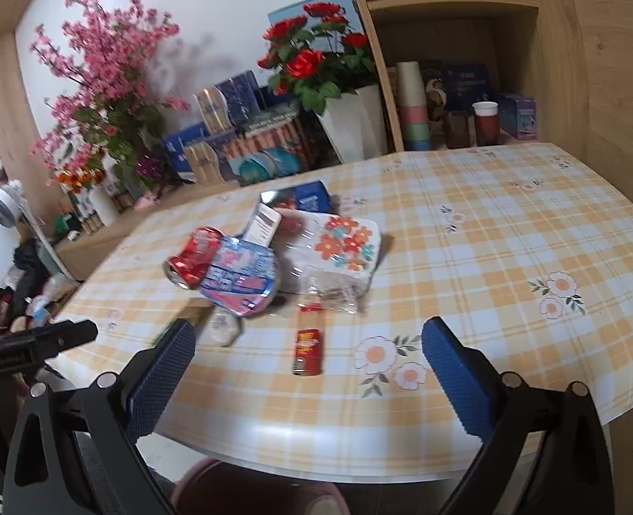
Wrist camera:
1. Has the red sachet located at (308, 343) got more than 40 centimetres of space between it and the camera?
no
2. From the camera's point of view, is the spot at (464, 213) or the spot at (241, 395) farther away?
the spot at (464, 213)
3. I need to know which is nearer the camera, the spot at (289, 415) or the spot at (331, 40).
the spot at (289, 415)
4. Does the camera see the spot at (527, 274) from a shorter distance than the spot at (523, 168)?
yes
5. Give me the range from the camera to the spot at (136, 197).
approx. 120.1 centimetres
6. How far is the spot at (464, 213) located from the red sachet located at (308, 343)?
approx. 27.8 centimetres
